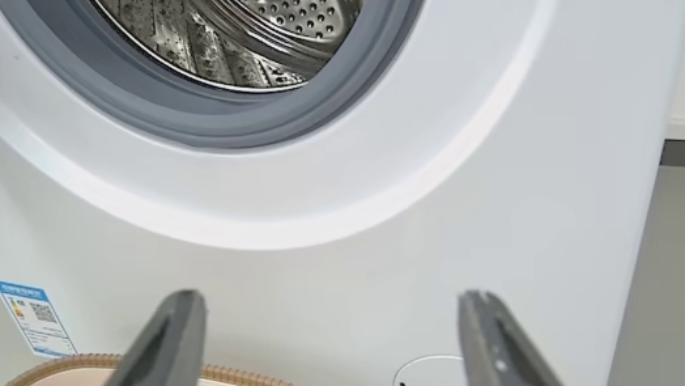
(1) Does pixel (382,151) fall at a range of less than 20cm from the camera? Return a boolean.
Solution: False
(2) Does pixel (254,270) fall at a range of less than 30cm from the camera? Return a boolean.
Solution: False
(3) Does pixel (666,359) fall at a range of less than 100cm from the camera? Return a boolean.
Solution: True
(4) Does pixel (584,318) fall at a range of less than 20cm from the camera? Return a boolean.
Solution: False
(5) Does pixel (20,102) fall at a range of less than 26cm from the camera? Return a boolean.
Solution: False
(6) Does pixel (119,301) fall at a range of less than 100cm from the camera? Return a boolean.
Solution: True
